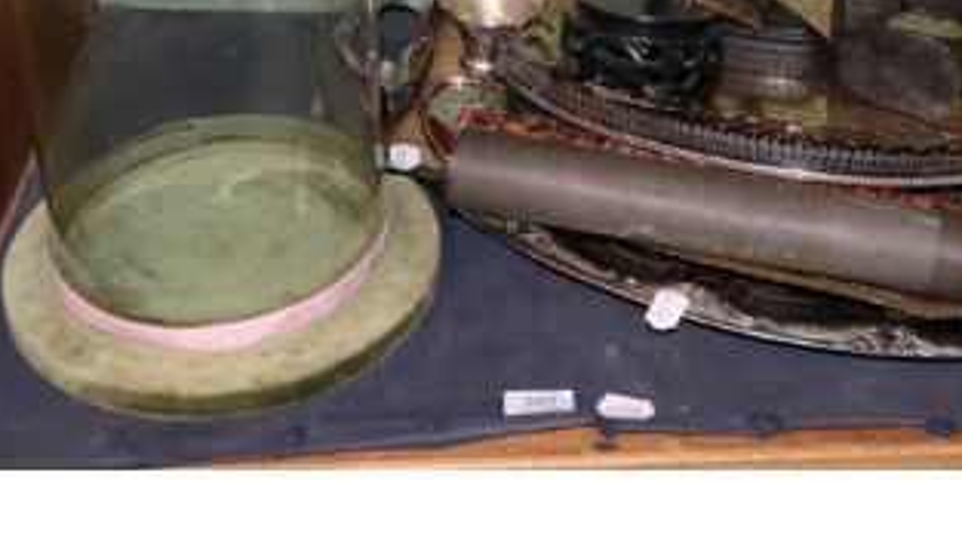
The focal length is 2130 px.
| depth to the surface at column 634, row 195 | 1.37 m |
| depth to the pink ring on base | 1.35 m |
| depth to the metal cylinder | 1.36 m |
